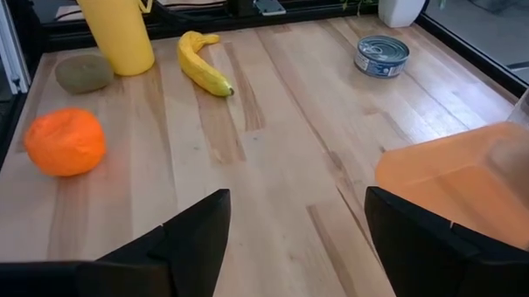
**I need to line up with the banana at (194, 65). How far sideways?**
left: 13.5 cm

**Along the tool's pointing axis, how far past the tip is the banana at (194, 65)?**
34.8 cm

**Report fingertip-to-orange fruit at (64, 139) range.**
29.0 cm

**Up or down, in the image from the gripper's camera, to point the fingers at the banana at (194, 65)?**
up

